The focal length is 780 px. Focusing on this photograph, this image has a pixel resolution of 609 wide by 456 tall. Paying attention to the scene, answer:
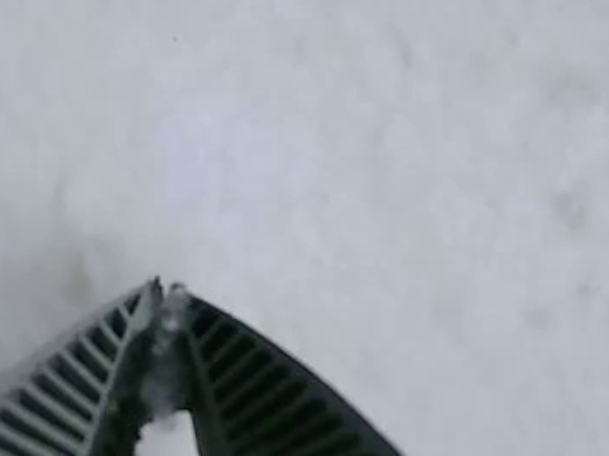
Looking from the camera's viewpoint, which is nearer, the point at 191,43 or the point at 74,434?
the point at 74,434

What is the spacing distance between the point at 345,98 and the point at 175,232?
38mm

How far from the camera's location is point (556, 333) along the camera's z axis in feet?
0.459

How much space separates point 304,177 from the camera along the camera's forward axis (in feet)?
0.444

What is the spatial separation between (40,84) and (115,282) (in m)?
0.037

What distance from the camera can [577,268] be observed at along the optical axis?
5.53 inches

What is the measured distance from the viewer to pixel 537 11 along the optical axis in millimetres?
141

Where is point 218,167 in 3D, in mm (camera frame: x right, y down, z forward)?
(-15, -10, 133)

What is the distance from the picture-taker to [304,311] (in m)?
0.135

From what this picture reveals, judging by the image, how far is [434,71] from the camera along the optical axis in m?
0.139

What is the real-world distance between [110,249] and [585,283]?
80 millimetres

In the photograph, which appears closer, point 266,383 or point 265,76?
point 266,383

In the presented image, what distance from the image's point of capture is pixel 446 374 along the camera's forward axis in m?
0.138

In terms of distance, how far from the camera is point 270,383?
0.108 meters

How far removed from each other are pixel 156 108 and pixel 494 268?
6.3 cm

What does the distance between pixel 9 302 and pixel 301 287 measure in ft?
0.163

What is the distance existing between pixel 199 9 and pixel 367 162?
0.040 metres

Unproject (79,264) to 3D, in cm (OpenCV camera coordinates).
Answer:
(-3.8, 0.6, 13.0)

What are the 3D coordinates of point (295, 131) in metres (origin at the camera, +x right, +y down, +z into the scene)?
(-0.001, -0.017, 0.135)

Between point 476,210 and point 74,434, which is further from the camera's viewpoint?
point 476,210

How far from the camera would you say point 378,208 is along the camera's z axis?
0.449ft
